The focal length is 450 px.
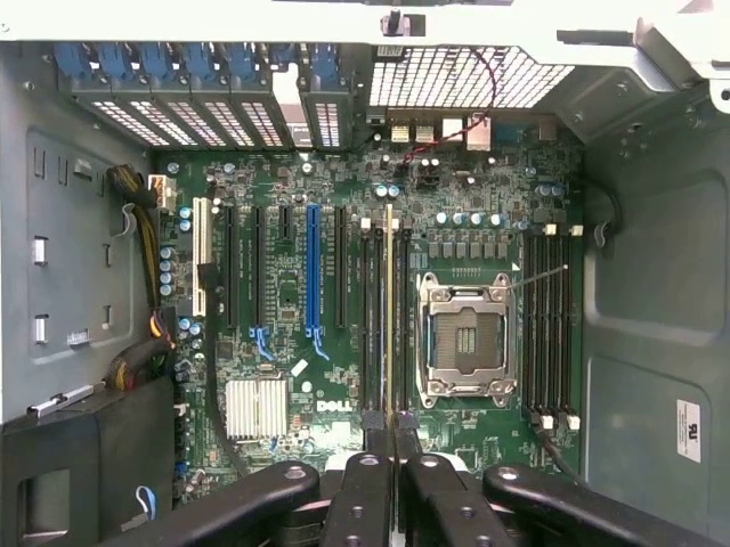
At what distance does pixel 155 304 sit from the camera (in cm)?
33.3

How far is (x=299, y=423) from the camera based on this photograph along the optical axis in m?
0.34

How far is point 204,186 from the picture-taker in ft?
1.10

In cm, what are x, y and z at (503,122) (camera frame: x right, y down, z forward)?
(10.2, -11.4, 32.5)

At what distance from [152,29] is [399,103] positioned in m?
0.16

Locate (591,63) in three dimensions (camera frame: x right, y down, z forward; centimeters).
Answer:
(10.7, -10.2, 21.0)

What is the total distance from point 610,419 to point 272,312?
0.836 feet

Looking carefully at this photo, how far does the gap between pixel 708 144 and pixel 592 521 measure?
0.724 feet

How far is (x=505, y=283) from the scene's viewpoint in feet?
1.13

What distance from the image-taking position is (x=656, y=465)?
0.26 metres

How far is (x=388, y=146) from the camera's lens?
0.34 meters

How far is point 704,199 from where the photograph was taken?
0.749ft

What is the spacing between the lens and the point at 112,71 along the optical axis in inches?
8.57

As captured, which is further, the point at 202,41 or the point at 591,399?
the point at 591,399

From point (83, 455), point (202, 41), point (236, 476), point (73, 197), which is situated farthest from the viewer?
point (236, 476)

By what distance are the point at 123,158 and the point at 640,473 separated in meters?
0.39

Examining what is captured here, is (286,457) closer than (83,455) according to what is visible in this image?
No

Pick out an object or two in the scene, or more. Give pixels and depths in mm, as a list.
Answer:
- processor socket (464, 343): 341 mm
- motherboard (286, 205): 330 mm
